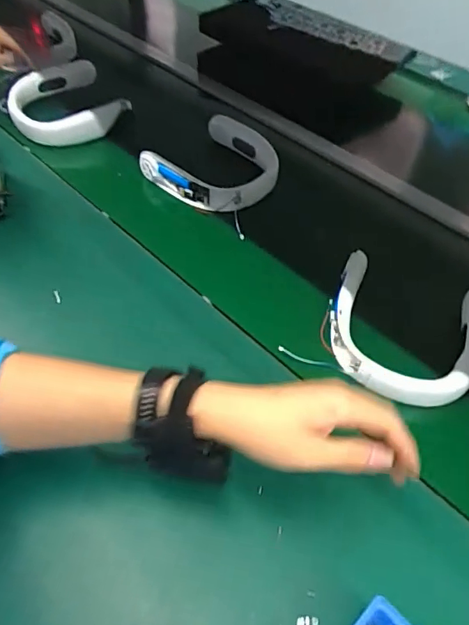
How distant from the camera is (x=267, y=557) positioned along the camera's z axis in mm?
484

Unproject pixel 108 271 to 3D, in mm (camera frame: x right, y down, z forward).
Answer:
(-180, -60, 716)

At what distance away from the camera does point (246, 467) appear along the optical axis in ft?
1.74

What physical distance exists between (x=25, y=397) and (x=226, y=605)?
0.854 feet

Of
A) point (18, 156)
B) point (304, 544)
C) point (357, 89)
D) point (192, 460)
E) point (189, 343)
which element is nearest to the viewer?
point (192, 460)

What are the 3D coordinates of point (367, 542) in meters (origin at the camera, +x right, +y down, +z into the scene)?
(0.131, 0.226, 0.491)

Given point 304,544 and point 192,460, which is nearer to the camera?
point 192,460

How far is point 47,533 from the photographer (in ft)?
1.64

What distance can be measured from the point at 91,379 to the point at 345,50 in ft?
3.28

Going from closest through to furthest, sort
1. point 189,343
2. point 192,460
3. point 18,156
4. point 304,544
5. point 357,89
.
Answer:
point 192,460, point 304,544, point 189,343, point 18,156, point 357,89

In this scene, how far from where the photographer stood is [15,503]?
51.2 cm

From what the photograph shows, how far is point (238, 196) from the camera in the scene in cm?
80.2

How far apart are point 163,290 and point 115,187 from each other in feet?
1.07

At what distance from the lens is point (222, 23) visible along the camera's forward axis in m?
1.19

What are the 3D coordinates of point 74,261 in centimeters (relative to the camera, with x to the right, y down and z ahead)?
(-23.5, -7.6, 73.5)

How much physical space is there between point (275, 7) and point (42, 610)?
121.6 cm

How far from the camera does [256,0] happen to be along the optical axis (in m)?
1.18

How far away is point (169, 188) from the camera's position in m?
0.83

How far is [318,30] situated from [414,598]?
43.18 inches

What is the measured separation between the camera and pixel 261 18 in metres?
1.16

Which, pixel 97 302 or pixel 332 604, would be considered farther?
pixel 97 302

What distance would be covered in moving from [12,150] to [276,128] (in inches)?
20.09
